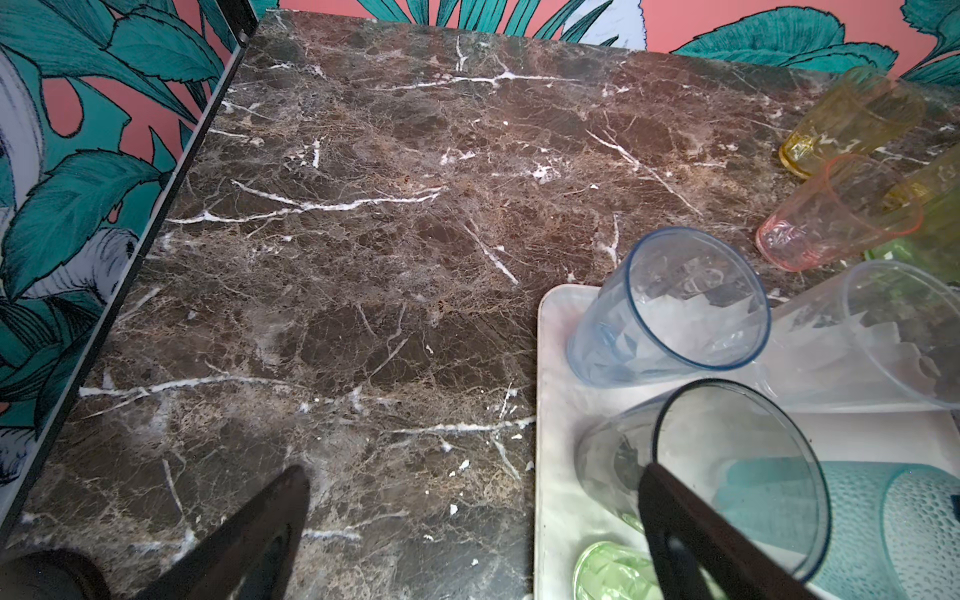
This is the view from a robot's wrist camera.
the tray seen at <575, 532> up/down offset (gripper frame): 0.19 m down.
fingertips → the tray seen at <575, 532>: 0.23 m.
